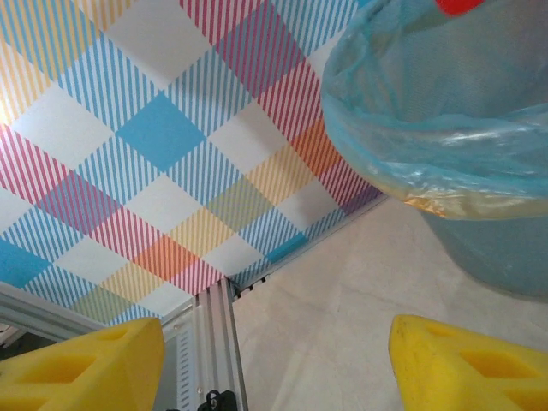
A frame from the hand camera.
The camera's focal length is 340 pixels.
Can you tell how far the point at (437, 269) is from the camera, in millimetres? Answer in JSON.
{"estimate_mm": 435}
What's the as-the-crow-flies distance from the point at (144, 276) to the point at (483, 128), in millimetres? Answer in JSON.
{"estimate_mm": 596}
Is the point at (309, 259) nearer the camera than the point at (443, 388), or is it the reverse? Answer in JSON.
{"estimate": "point at (443, 388)"}
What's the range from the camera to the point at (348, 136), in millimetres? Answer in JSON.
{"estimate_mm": 262}
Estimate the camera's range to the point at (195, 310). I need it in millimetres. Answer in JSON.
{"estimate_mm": 666}
